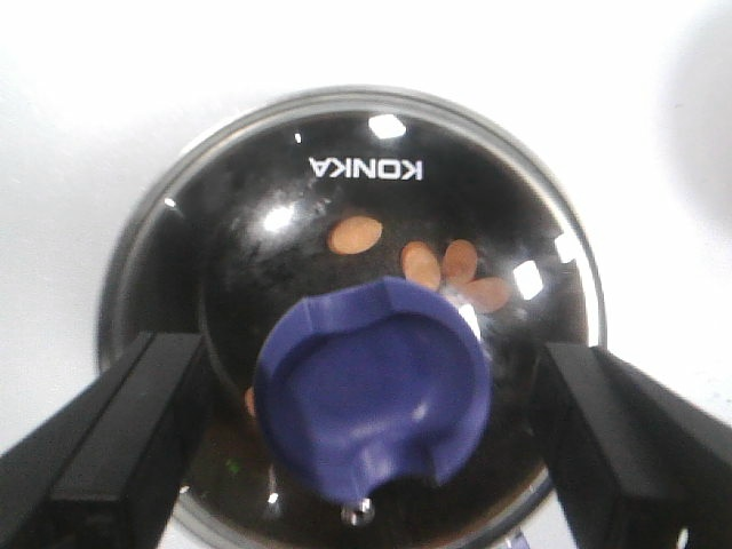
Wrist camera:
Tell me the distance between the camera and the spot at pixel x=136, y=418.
It's 8.1 cm away.
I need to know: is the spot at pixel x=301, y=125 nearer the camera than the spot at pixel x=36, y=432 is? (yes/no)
No.
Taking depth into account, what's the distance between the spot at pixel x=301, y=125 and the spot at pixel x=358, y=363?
Somewhere around 8.2 cm.
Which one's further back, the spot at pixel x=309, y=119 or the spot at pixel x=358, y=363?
I'd go with the spot at pixel x=309, y=119.
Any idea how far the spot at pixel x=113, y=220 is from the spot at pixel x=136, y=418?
About 21.4 cm apart.
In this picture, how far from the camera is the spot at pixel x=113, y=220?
Looks like 27.2 cm.
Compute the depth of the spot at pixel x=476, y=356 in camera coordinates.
14.4 cm from the camera.
